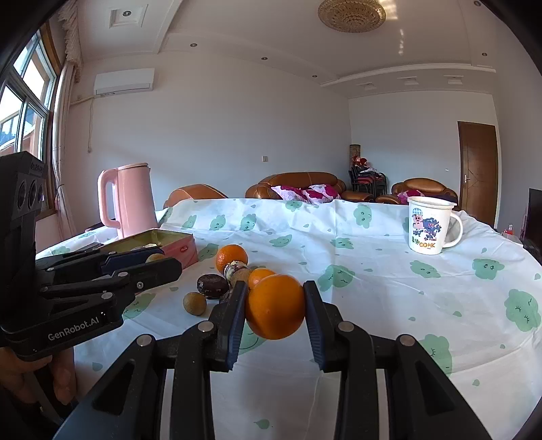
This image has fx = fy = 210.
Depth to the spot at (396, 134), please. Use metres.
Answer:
It's about 3.489m away.
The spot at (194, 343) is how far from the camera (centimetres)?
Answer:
The depth is 6.7cm.
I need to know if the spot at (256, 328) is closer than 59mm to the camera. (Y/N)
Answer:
N.
